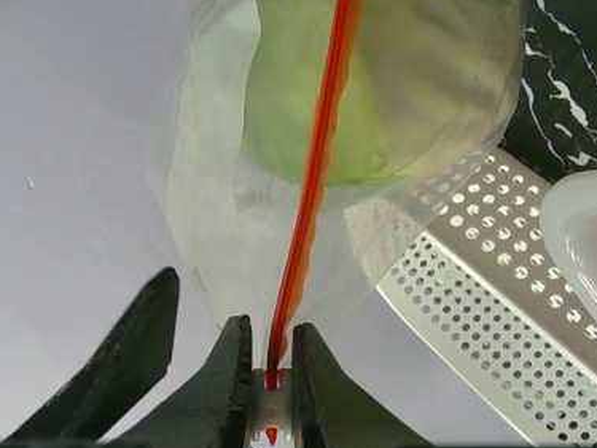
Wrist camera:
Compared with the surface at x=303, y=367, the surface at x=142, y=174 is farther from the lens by 61cm.
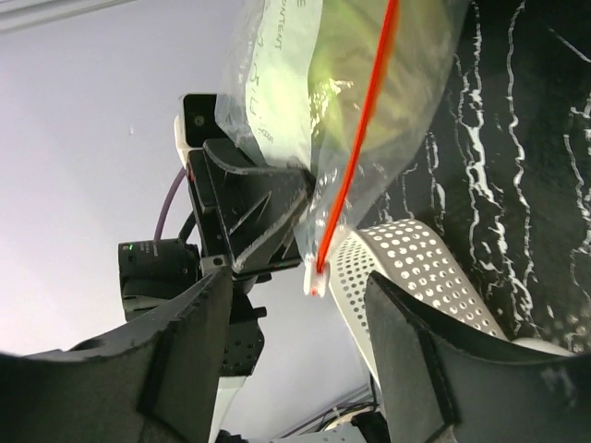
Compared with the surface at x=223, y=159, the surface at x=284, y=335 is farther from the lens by 62cm.
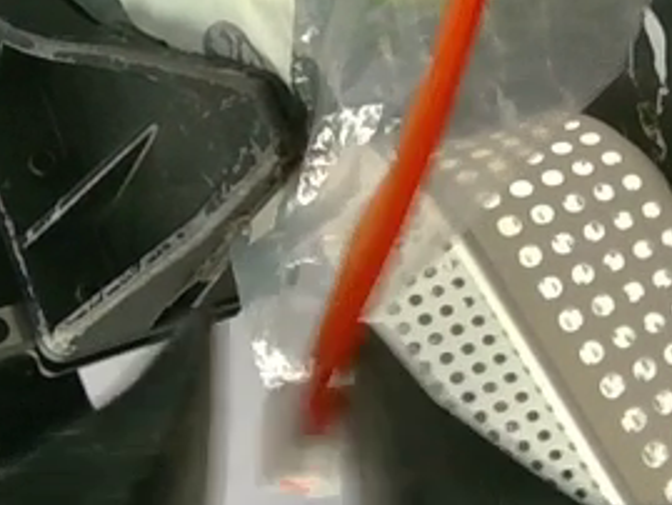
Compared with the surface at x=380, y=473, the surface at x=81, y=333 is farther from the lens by 8cm.
